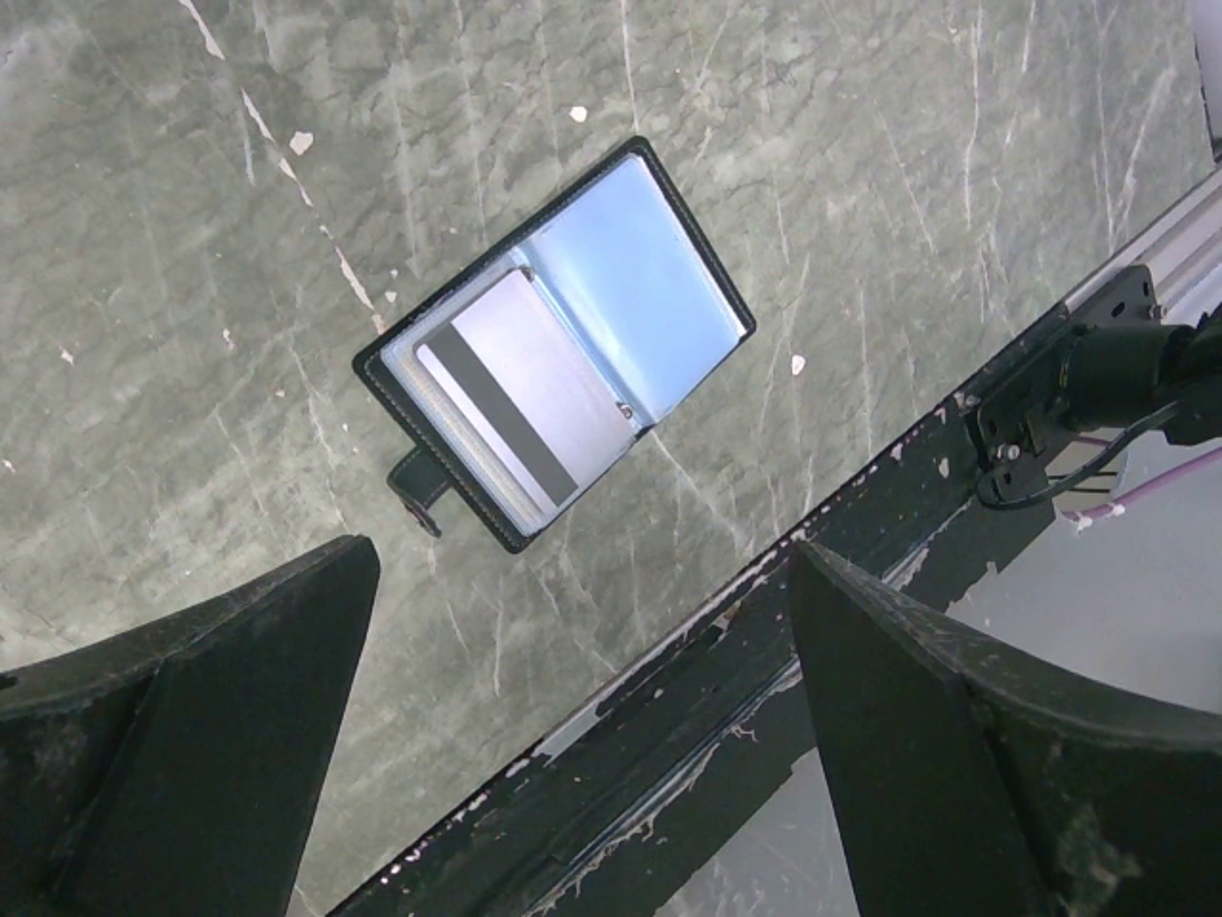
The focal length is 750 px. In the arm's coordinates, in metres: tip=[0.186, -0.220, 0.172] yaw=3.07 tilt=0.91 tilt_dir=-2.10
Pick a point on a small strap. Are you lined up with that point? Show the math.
Small strap: pixel (417, 478)
Spot straight below the gripper: (413, 481)
Gap right in the picture ≈ 0.002 m
Gap up in the picture ≈ 0.001 m
Picture right, in the arm's axes = (cos(yaw), sin(yaw)) = (cos(3.07), sin(3.07)) = (-0.997, 0.072)
Picture up, in the arm's axes = (-sin(yaw), cos(yaw)) = (-0.072, -0.997)
Move = gap right × picture right + gap up × picture up = 0.002 × (-0.997, 0.072) + 0.001 × (-0.072, -0.997) = (-0.002, -0.001) m
Goal = tip + move = (0.186, -0.220) + (-0.002, -0.001) = (0.184, -0.221) m
Length of the move = √((-0.002)² + (-0.001)²) = 0.002 m
Lined up (within 0.02 m)? 0.002 < 0.02, so yes
